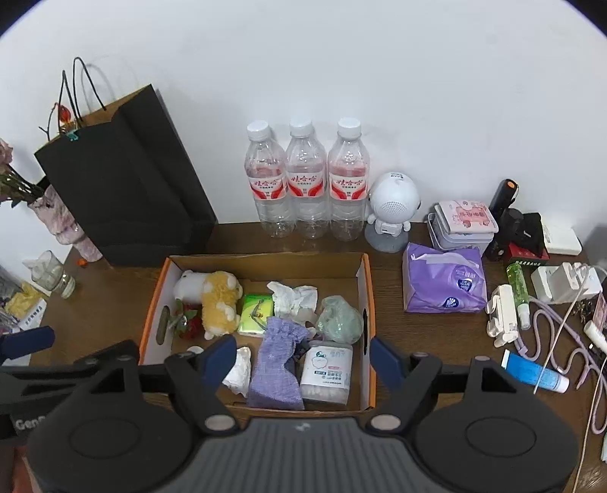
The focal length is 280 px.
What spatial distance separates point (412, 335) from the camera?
402 mm

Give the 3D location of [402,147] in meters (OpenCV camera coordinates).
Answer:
(0.153, -0.194, 0.387)

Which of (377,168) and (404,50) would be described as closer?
(404,50)

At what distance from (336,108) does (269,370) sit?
1.196 feet

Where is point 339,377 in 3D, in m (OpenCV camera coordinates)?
(0.045, 0.133, 0.338)

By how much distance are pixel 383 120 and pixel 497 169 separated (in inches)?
8.92

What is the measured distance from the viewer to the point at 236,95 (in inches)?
13.17

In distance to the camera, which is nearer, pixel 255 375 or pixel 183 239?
pixel 255 375

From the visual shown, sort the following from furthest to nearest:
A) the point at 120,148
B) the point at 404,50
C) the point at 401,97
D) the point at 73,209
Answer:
the point at 73,209
the point at 401,97
the point at 120,148
the point at 404,50

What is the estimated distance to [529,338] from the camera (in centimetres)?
36.2

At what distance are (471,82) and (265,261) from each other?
41.1cm

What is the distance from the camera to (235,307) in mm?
424

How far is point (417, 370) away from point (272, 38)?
377mm

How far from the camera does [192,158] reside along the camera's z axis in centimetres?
43.6

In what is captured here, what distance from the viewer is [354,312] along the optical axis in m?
0.372

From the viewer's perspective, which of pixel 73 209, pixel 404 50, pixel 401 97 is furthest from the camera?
pixel 73 209

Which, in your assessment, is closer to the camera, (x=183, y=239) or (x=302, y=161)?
(x=302, y=161)

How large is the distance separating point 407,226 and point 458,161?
5.85 inches

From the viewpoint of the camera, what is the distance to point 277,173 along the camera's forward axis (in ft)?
1.313

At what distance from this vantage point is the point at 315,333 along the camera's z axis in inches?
15.37

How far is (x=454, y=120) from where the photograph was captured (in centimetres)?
32.6

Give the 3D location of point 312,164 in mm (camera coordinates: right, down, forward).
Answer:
(13, -155, 383)

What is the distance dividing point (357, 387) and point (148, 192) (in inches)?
15.80
